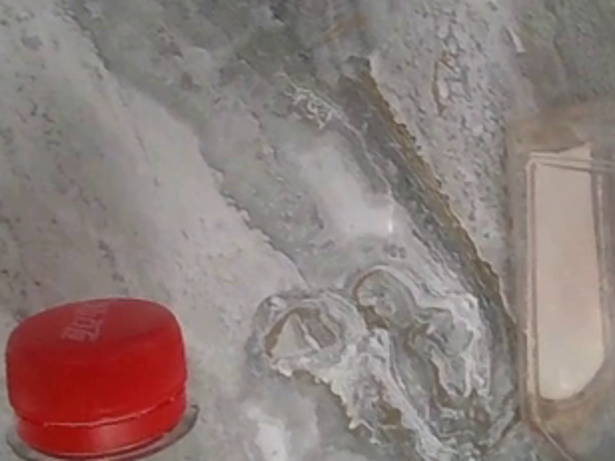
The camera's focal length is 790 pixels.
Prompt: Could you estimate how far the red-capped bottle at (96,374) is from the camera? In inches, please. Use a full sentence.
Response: The depth of the red-capped bottle at (96,374) is 4.7 in.

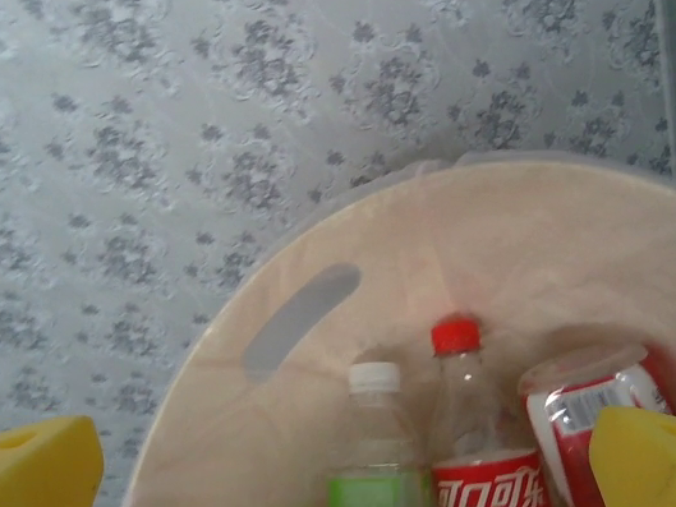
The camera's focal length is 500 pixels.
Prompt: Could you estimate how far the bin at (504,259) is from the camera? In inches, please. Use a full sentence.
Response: The depth of the bin at (504,259) is 10.7 in.

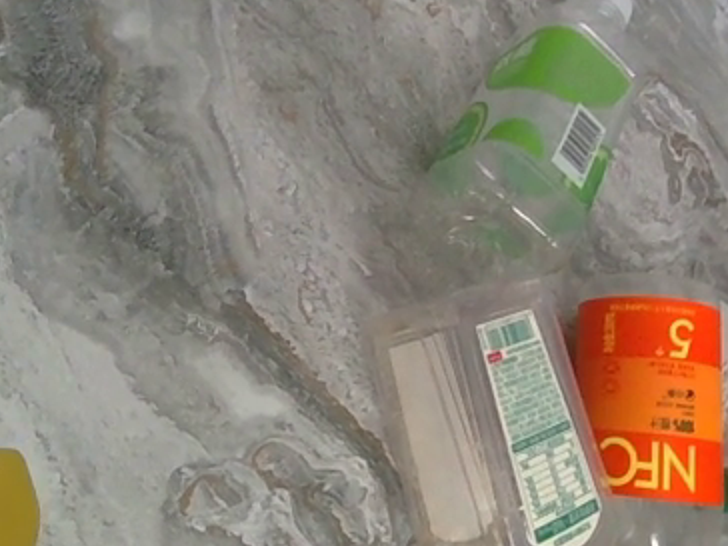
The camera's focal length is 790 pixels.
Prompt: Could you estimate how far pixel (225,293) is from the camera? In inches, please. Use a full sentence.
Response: The depth of pixel (225,293) is 11.0 in.

